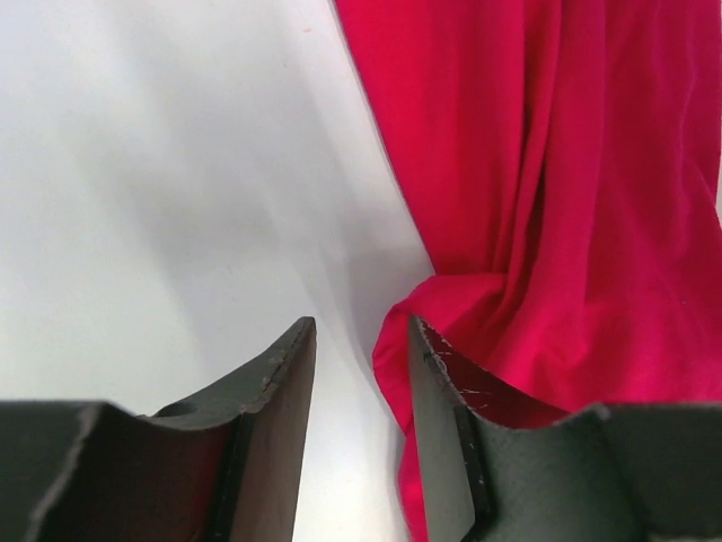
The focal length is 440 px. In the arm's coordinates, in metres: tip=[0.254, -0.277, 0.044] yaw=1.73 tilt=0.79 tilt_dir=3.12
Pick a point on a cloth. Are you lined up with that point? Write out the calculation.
Cloth: at (549, 127)
Where the gripper would land, going straight down: (345, 307)
Gap right in the picture ≈ 0.068 m
Gap up in the picture ≈ 0.067 m
Picture right, in the arm's axes = (cos(yaw), sin(yaw)) = (cos(1.73), sin(1.73)) = (-0.159, 0.987)
Picture up, in the arm's axes = (-sin(yaw), cos(yaw)) = (-0.987, -0.159)
Move = gap right × picture right + gap up × picture up = 0.068 × (-0.159, 0.987) + 0.067 × (-0.987, -0.159) = (-0.077, 0.056) m
Target = tip + move = (0.254, -0.277) + (-0.077, 0.056) = (0.177, -0.221) m
Length of the move = √((-0.077)² + 0.056²) = 0.095 m
Lined up (within 0.02 m)? 0.095 ≥ 0.02, so no
